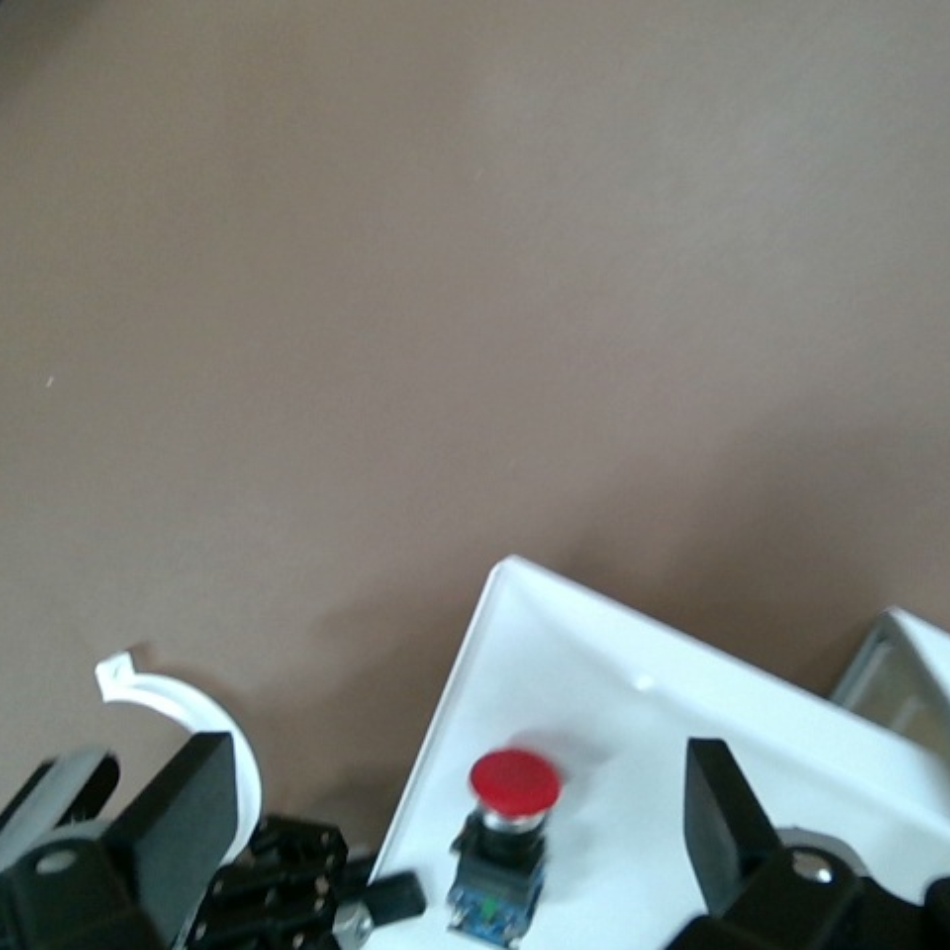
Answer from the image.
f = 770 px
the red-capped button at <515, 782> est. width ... 3.3 centimeters
